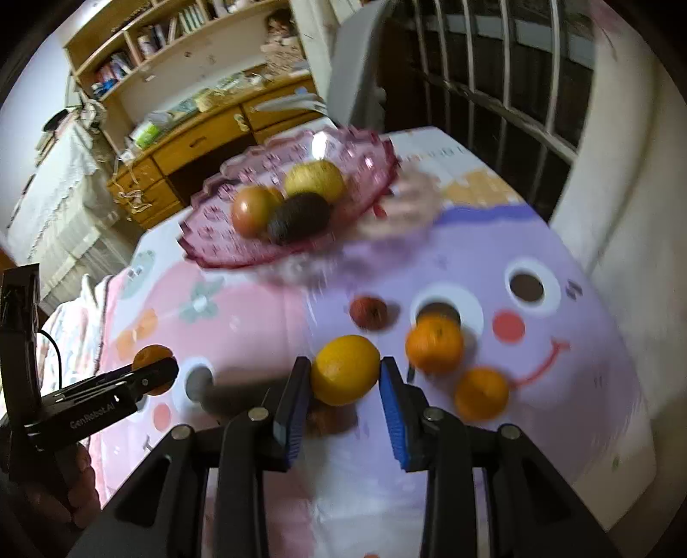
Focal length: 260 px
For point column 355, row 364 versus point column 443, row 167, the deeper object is point column 443, row 167.
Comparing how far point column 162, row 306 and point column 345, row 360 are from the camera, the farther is point column 162, row 306.
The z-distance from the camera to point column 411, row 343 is 18.5 cm.
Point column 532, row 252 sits 23.1 cm from the camera.
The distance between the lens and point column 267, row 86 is 79.0 cm.
